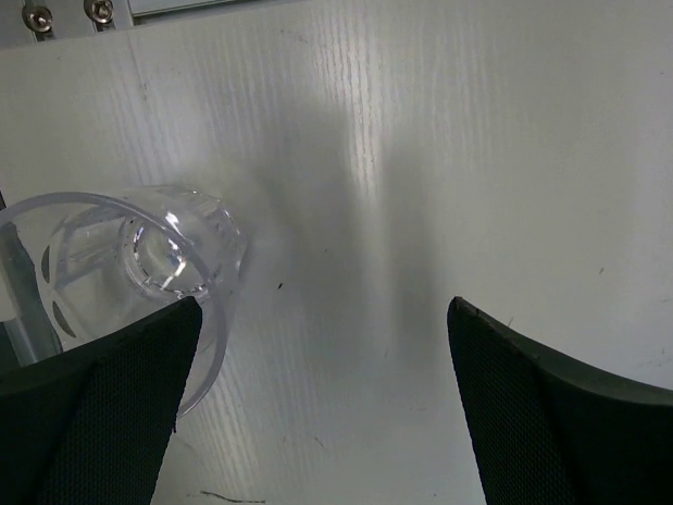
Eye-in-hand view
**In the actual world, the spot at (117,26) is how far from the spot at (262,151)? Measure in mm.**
~86 millimetres

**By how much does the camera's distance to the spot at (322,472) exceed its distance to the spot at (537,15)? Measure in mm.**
~64 millimetres

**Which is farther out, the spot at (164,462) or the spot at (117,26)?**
the spot at (164,462)

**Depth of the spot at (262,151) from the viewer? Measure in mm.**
~204 millimetres

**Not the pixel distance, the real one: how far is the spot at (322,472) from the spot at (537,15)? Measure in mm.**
~268 millimetres

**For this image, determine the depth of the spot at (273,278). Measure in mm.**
~221 millimetres

